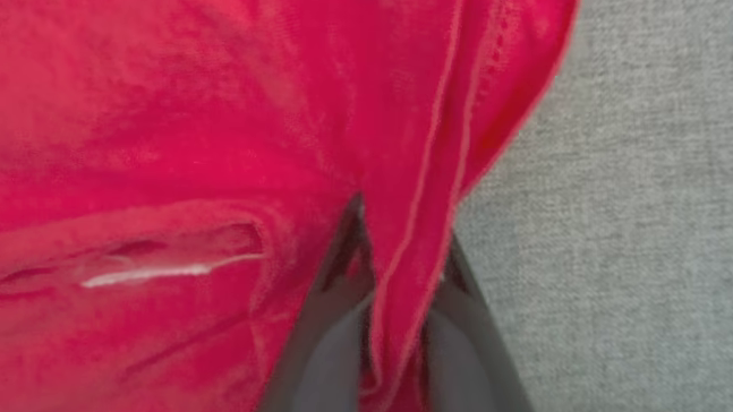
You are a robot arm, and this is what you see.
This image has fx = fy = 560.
1. How far away from the viewer does the spot at pixel (604, 145) sit? [millimetres]
Depth: 116 millimetres.
2. Depth estimate for the spot at pixel (180, 148), please. [millimetres]
114 millimetres, roughly.
3. Camera distance of the spot at pixel (201, 393)? [millimetres]
Estimated at 119 millimetres.
4. What is the Euclidean distance between the spot at pixel (671, 306) and the spot at pixel (555, 405)? [millimetres]
About 32 millimetres apart.
5. what is distance of the spot at pixel (671, 306) to the camera
[millimetres]
Estimated at 119 millimetres.
6. i need the depth for the spot at pixel (555, 405)
[millimetres]
Somewhere near 123 millimetres.
7. distance camera the spot at pixel (116, 233)
[millimetres]
Roughly 114 millimetres from the viewpoint.
